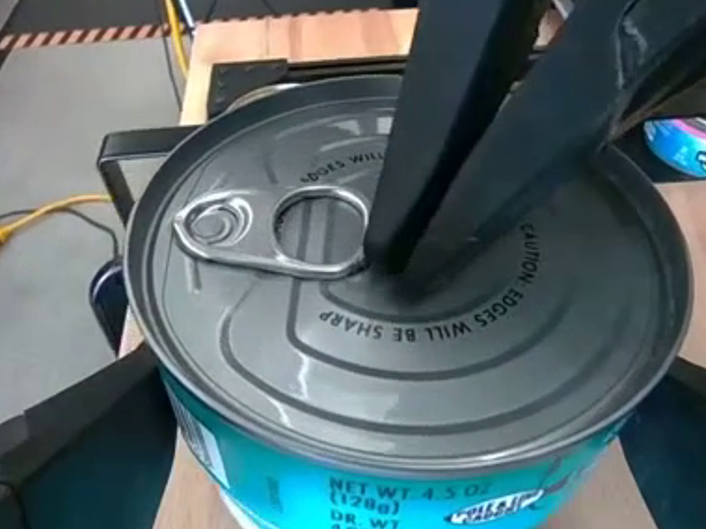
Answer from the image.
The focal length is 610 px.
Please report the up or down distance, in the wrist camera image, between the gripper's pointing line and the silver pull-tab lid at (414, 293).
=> Estimate: 0.9 inches up.
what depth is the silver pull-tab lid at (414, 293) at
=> The depth is 3.3 inches.
